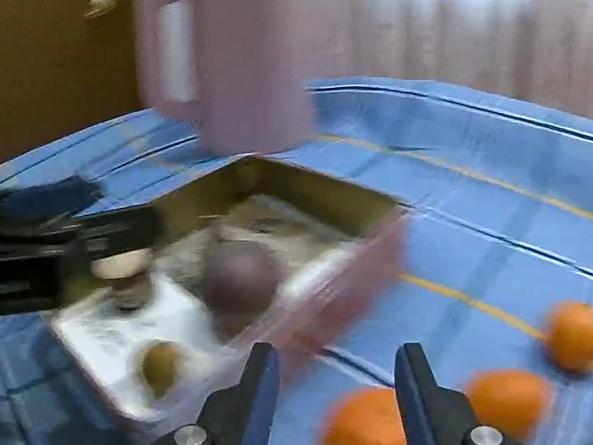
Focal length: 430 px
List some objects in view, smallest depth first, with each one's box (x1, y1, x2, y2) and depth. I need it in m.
orange fruit: [464, 369, 551, 440], 0.155 m
brown round fruit: [140, 341, 183, 399], 0.185 m
pink cardboard box: [52, 156, 405, 444], 0.287 m

